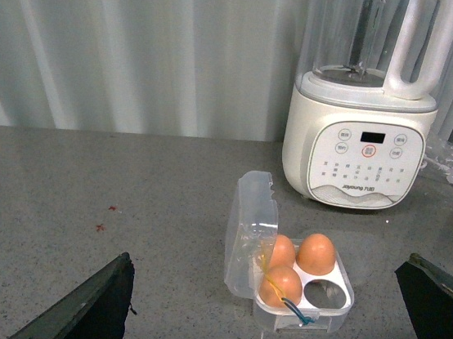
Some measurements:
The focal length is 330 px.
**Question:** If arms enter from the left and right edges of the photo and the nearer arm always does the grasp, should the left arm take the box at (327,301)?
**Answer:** No.

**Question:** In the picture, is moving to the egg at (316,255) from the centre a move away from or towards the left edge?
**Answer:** Away from.

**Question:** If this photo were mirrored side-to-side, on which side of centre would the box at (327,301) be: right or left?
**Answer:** Left.

